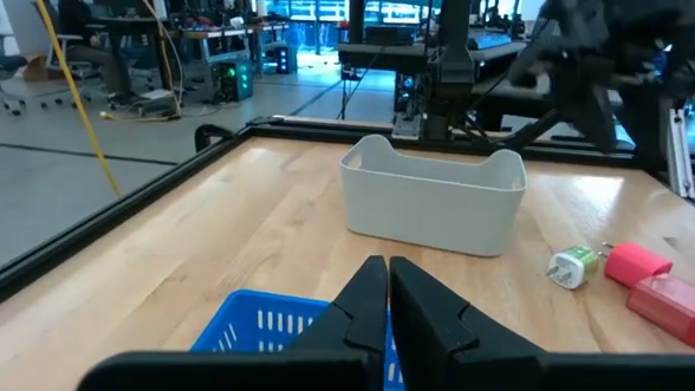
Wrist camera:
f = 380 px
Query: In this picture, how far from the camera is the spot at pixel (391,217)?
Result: It's 42.4 cm away.
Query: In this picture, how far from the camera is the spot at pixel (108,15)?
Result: It's 353.6 cm away.
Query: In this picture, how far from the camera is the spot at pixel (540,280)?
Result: It's 38.0 cm away.
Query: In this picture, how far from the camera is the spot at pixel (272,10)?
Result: It's 431.4 cm away.
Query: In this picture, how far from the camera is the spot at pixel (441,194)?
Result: It's 39.1 cm away.
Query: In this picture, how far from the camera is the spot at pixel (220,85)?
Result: It's 383.7 cm away.
